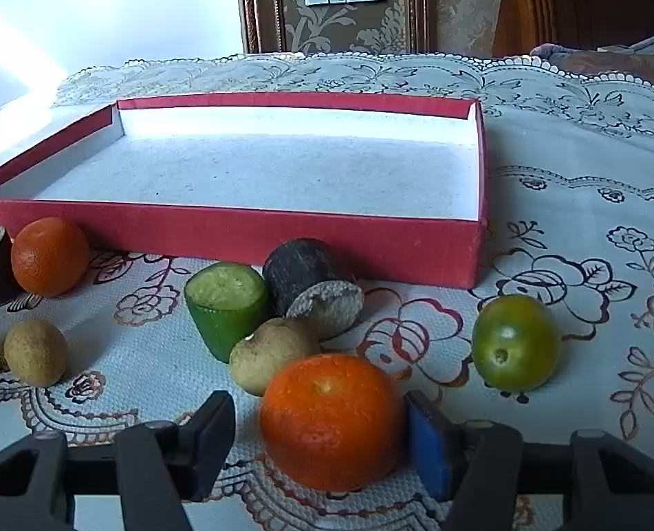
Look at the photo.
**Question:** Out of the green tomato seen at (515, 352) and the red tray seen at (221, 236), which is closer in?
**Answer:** green tomato

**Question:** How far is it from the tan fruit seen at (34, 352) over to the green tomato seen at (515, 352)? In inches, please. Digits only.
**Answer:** 7

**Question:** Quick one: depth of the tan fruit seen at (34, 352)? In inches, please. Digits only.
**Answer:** 7

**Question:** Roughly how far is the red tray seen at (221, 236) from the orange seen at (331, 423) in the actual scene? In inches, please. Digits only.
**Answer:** 5

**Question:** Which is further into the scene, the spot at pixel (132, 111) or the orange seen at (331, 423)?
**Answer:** spot at pixel (132, 111)

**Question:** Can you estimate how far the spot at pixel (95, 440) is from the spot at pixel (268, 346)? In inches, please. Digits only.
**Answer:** 3

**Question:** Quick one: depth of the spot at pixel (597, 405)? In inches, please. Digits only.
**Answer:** 6

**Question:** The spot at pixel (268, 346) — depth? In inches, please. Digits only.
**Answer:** 6

